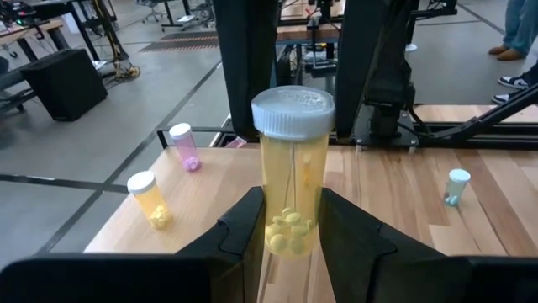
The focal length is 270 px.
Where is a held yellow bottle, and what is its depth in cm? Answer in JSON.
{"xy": [292, 168], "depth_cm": 9.1}
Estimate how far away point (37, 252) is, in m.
1.50
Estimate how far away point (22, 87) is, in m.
2.94
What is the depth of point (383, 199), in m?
0.47
